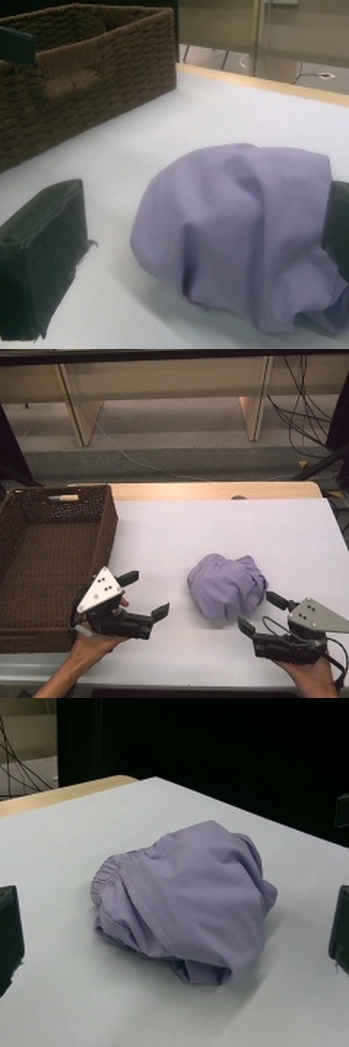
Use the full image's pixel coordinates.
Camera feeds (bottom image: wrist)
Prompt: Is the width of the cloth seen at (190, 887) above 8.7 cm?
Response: Yes

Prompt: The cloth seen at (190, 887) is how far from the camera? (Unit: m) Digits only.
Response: 0.227

